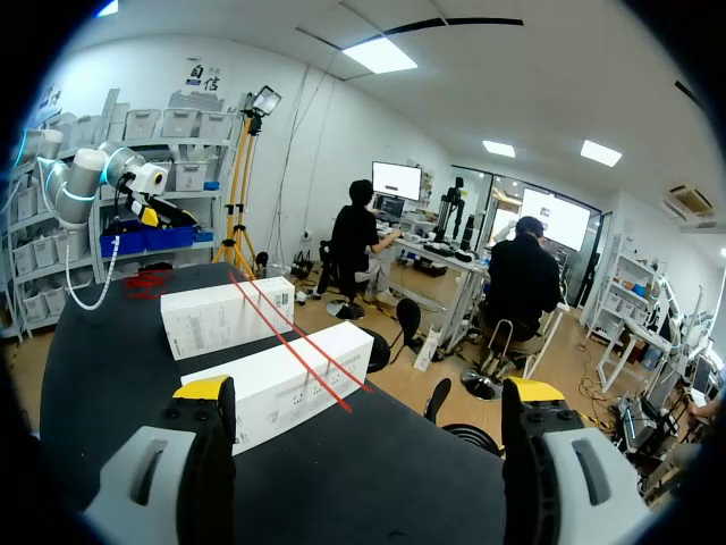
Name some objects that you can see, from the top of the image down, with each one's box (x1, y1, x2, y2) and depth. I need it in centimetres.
- white storage bin: [199, 111, 235, 140]; 127.7 cm
- computer monitor: [372, 161, 422, 201]; 235.0 cm
- white storage bin: [175, 161, 208, 192]; 129.4 cm
- white cardboard box: [160, 277, 295, 360]; 35.7 cm
- white cardboard box: [182, 321, 373, 455]; 24.0 cm
- black chair: [423, 378, 503, 458]; 69.2 cm

